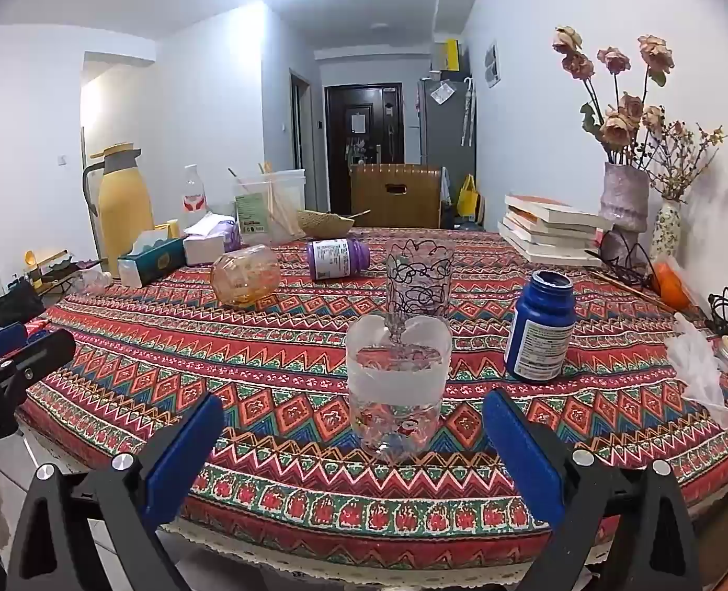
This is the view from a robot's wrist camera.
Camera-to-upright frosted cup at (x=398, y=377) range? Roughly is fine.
173 mm
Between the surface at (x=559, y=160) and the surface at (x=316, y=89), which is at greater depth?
the surface at (x=316, y=89)
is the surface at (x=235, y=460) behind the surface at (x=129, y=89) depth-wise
no
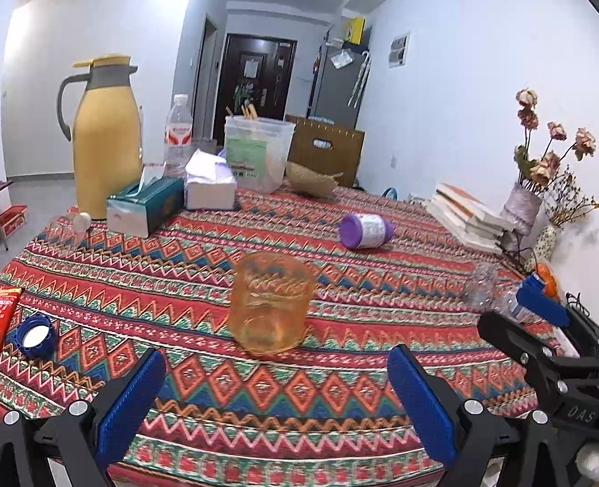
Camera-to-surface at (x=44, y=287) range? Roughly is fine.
250 mm
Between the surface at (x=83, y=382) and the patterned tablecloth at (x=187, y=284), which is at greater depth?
the patterned tablecloth at (x=187, y=284)
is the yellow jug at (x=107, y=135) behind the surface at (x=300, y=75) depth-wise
no
